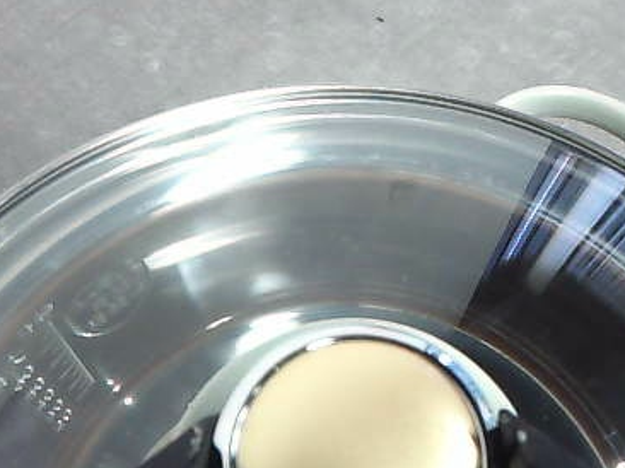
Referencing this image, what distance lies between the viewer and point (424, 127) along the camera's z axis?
0.735ft

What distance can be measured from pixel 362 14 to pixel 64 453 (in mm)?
298

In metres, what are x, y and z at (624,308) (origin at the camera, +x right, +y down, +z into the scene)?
(0.086, 0.020, 0.209)

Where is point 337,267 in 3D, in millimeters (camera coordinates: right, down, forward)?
(8, 10, 236)

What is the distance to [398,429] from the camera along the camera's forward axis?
0.361 ft

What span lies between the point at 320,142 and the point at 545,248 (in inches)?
2.82

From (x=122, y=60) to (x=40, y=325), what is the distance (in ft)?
0.784

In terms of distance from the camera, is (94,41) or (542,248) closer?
(542,248)

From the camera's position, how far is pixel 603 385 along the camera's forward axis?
0.712 feet

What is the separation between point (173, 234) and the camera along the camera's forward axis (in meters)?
0.223

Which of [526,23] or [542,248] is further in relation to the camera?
[526,23]

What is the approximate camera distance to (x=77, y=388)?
21.7 cm

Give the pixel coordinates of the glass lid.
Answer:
[142,368]

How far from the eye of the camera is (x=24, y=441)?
0.681 ft

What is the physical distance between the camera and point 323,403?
113 millimetres

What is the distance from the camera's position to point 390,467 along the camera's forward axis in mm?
107

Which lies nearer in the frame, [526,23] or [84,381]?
[84,381]

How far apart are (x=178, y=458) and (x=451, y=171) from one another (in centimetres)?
13.7
